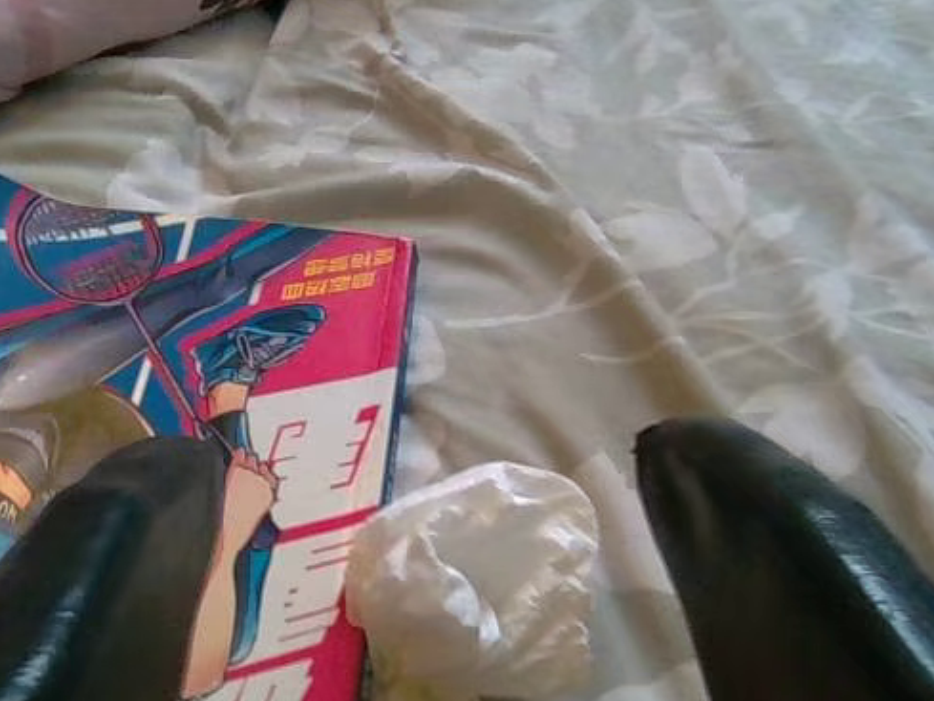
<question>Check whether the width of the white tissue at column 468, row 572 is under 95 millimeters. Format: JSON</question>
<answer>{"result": true}</answer>
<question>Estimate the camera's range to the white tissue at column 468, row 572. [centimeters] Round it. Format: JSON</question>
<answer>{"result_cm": 17}</answer>
